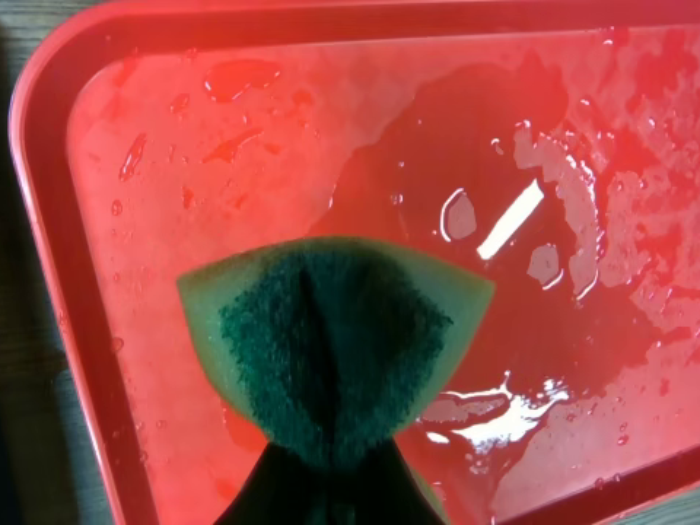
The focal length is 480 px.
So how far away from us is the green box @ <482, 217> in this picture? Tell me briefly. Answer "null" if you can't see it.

null

hey which is further back, the spot at pixel <64, 82> or the spot at pixel <83, 435>
Answer in a sentence.

Comparing how far the spot at pixel <64, 82> and the spot at pixel <83, 435> are from the camera, the farther is the spot at pixel <83, 435>.

